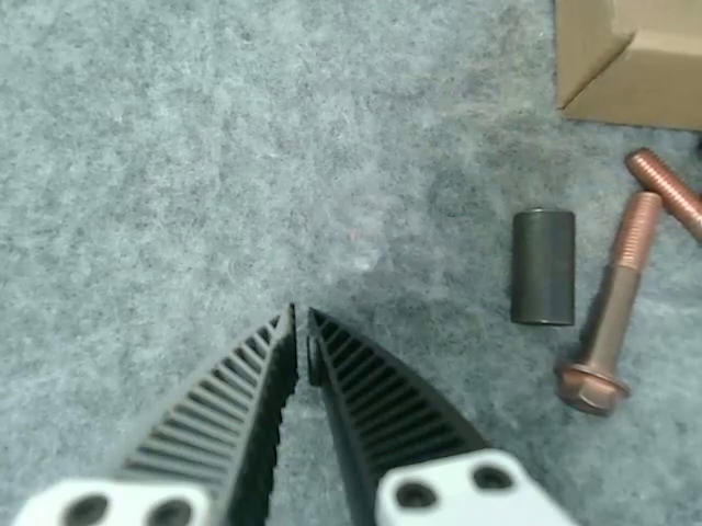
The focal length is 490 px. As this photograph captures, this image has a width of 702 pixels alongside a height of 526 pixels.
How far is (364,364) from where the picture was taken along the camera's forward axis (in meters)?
0.107

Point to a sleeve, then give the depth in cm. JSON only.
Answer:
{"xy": [544, 267], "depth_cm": 13.4}

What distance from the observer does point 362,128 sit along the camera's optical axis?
0.154 meters

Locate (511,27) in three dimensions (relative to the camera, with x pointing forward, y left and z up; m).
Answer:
(0.162, -0.053, 0.078)

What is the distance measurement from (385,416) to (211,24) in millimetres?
136

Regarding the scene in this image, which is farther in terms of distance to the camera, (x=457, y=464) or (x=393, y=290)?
(x=393, y=290)

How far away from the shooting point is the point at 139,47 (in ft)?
0.518

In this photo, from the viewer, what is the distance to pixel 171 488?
72 millimetres

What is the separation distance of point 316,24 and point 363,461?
13.6cm

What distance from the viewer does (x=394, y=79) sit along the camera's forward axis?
0.157 m

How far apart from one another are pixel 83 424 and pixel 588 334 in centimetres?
14.3

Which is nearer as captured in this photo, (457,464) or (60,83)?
(457,464)

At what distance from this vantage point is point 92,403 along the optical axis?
5.41 inches

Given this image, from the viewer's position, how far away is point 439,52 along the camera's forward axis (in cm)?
16.0

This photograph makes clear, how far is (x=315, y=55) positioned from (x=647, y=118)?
10.5cm

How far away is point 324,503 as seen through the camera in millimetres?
133

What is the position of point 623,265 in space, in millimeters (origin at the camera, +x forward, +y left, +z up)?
(142, -78, 1)

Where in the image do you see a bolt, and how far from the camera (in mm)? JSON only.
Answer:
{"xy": [615, 306], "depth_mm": 139}

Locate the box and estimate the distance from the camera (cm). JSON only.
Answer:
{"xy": [624, 56], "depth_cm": 12.4}
